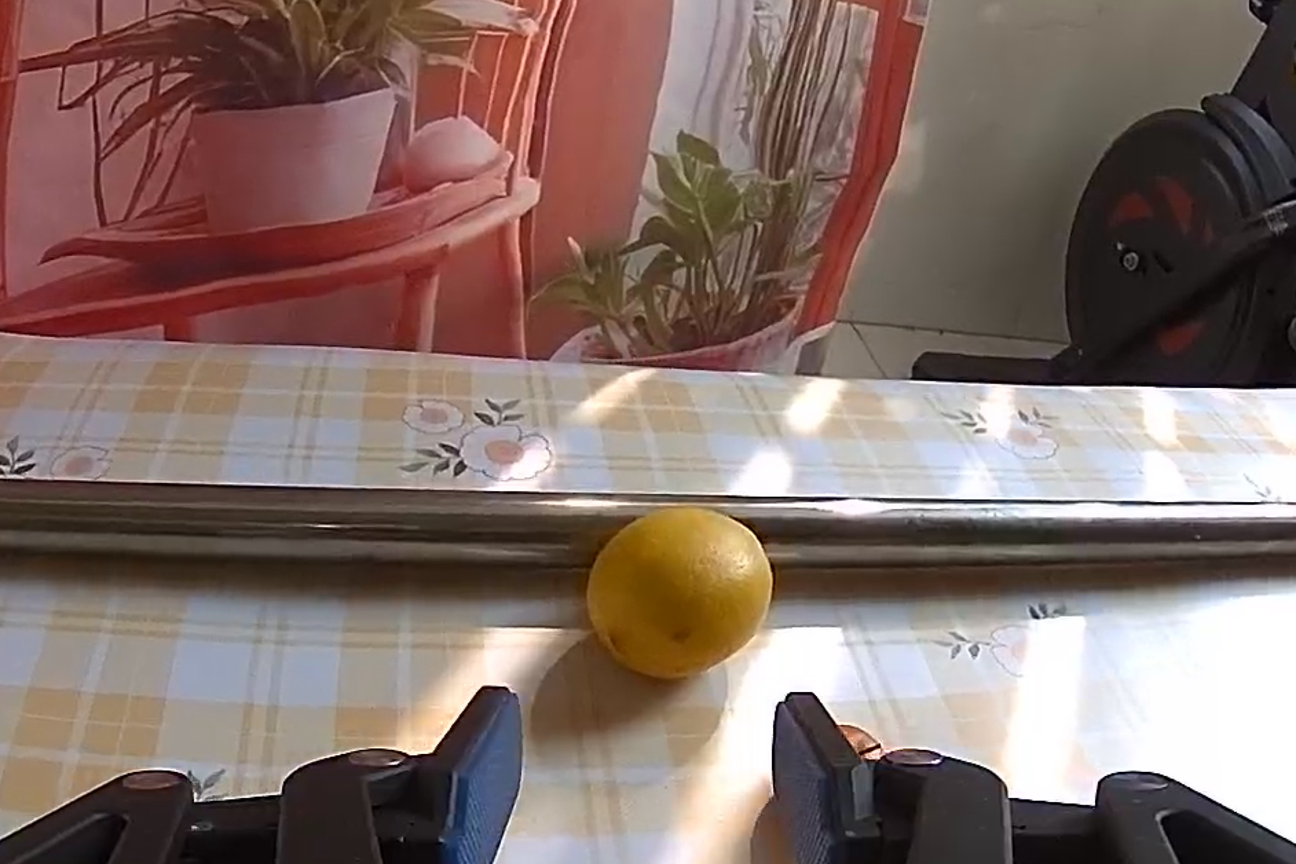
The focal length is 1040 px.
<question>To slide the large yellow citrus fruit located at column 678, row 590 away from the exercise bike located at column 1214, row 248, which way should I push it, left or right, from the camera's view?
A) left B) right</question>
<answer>A)</answer>
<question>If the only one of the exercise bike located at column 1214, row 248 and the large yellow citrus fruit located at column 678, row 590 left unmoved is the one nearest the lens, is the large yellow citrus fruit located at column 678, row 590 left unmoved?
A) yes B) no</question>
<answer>A)</answer>
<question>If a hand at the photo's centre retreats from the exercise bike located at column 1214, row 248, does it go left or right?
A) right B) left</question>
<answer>B)</answer>
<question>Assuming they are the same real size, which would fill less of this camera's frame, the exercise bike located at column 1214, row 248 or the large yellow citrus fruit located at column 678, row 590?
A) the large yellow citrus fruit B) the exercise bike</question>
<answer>B)</answer>
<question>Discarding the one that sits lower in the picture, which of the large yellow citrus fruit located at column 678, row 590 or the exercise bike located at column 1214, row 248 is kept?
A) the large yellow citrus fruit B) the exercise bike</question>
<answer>B)</answer>
